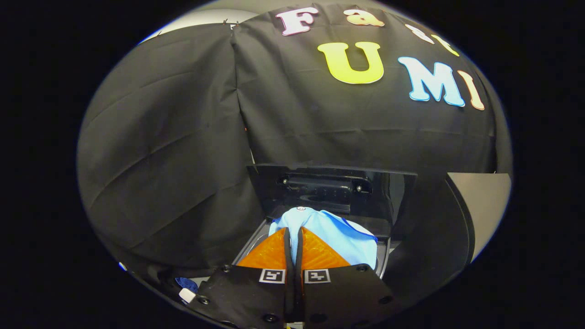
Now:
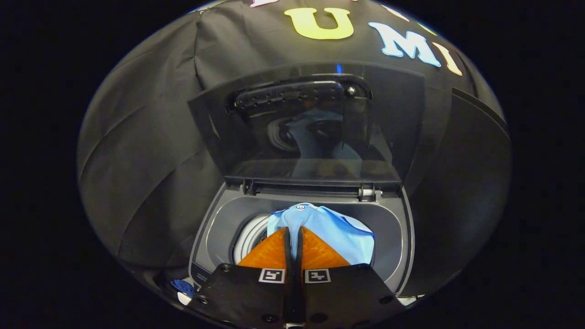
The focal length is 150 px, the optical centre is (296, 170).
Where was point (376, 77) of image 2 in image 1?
[377, 177]
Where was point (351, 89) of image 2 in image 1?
[358, 186]
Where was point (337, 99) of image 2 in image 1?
[349, 191]
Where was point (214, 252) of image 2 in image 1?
hidden
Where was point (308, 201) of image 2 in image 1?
hidden
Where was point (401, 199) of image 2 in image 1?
[386, 247]
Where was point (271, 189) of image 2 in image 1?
hidden
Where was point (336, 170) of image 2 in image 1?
hidden
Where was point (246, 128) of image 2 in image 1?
[290, 194]
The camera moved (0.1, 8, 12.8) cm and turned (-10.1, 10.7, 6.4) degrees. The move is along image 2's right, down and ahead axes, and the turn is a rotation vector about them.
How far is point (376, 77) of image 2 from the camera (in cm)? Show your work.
In image 1: (377, 177)
Lens distortion: too large to triangulate
Estimated depth ≈ 12.0 cm
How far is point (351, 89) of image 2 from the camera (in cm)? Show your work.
In image 1: (358, 186)
Lens distortion: too large to triangulate
Estimated depth ≈ 13.5 cm
